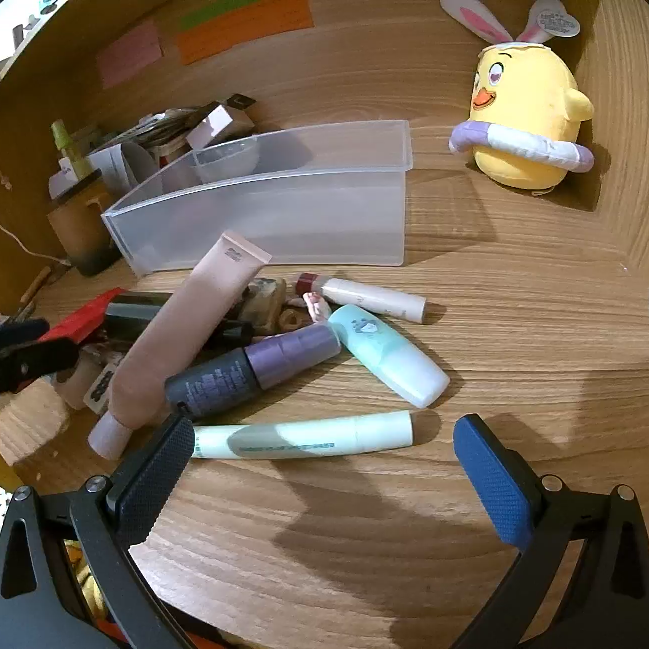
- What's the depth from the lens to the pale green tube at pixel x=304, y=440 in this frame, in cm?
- 11.8 centimetres
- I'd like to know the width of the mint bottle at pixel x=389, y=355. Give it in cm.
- 2.4 centimetres
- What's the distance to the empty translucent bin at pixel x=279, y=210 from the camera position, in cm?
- 18.8 centimetres
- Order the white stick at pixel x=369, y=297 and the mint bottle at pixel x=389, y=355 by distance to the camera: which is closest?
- the mint bottle
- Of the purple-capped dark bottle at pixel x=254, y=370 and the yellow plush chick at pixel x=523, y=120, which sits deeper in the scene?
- the yellow plush chick
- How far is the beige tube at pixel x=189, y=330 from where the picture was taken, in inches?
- 5.8 inches
